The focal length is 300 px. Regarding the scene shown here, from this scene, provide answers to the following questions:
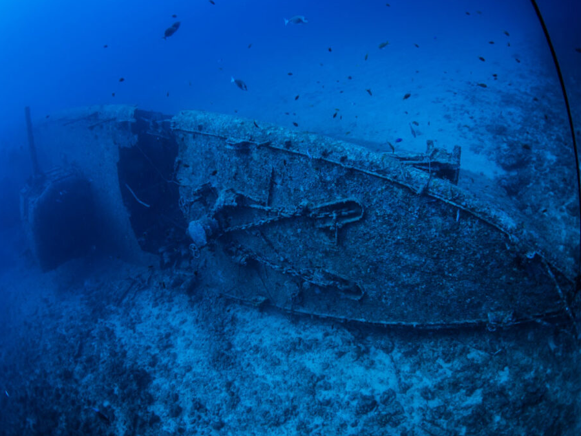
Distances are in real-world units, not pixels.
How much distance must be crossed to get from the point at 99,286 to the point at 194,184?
473cm

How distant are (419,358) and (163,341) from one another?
15.2ft

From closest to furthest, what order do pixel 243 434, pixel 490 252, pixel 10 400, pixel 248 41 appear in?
pixel 490 252, pixel 243 434, pixel 10 400, pixel 248 41

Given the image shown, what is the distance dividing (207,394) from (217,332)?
1.06 m

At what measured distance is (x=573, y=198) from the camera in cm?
625

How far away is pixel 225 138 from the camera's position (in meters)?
5.11

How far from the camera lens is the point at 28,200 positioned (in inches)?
320

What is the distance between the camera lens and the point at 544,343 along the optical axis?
4.05 metres

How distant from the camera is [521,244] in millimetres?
3429

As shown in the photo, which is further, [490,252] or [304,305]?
[304,305]

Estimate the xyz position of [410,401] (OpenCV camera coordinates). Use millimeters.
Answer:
(1686, 2574, 4202)

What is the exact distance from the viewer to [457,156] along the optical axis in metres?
4.82

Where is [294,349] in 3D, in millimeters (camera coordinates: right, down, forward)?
(61, 2197, 4979)

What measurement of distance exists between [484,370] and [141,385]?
217 inches

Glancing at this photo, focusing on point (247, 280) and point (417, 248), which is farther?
point (247, 280)

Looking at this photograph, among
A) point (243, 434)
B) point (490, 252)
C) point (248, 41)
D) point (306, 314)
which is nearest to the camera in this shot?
point (490, 252)

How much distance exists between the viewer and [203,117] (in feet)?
18.1

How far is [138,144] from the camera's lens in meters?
6.70

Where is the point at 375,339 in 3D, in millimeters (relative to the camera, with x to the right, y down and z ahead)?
(1363, 1954, 4822)

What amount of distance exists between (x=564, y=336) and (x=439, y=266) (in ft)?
6.76

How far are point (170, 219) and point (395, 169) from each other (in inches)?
211

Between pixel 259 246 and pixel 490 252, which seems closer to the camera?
pixel 490 252

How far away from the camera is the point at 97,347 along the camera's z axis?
20.3 ft
